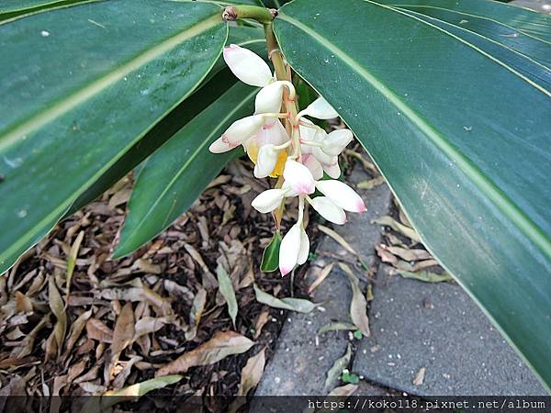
point-to-point distance the drooping flower stalk @ x=286, y=143–the flower stem @ x=286, y=94 (centimetres)	3.8
Euclidean distance the point at x=74, y=112 to the point at x=294, y=38 (centimetres)	17.2
Distance (the point at x=117, y=21, the point at x=444, y=82) (centimetres)	21.9
depth to the flower stem @ x=286, y=94 (centimetres)	50.8
the drooping flower stalk @ x=286, y=143 distance from lens (centimetres)	49.6
distance from camera to the point at x=444, y=82 (centimetres)	47.6
